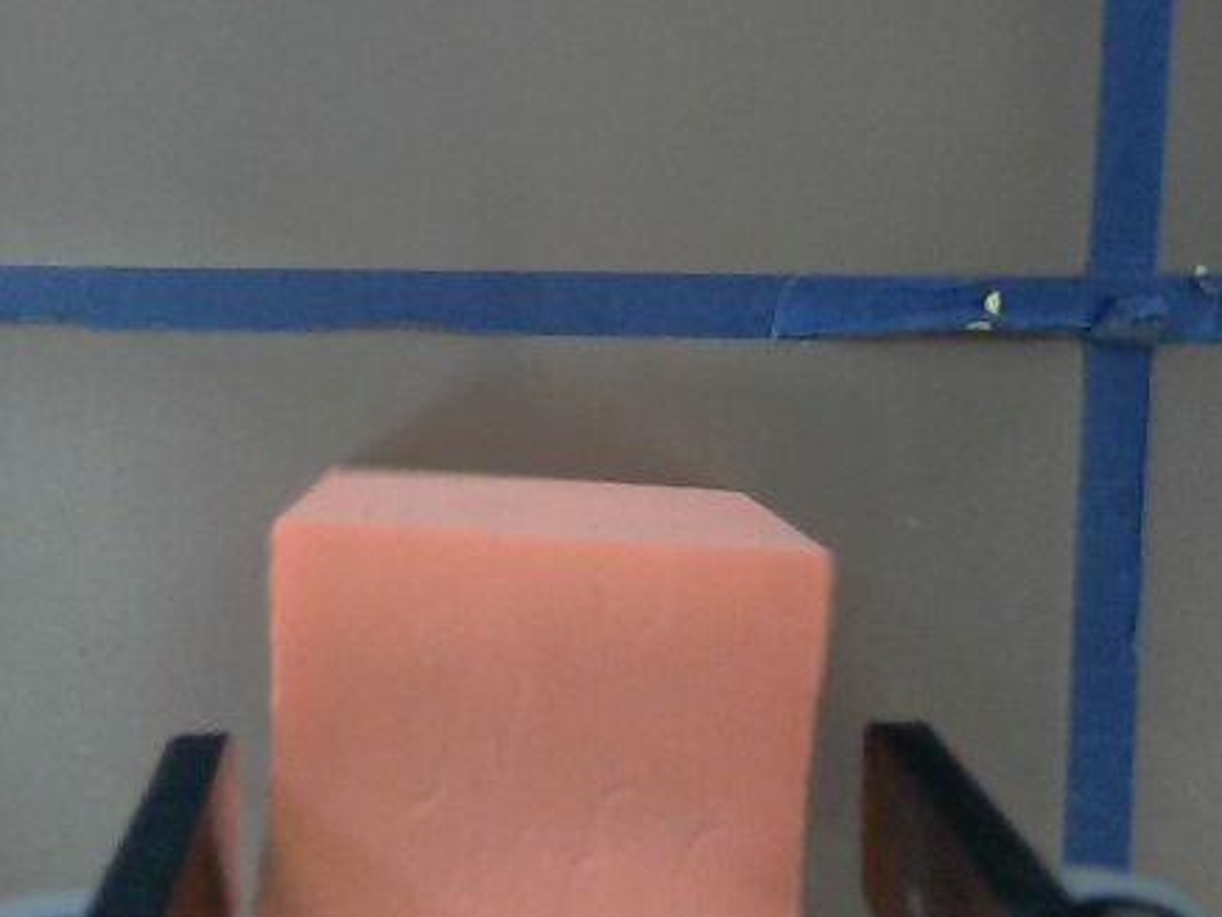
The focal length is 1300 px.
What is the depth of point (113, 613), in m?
0.204
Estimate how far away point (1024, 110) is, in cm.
19.1
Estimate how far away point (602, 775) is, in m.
0.136
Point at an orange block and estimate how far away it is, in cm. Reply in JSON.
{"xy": [543, 680], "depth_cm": 13.7}
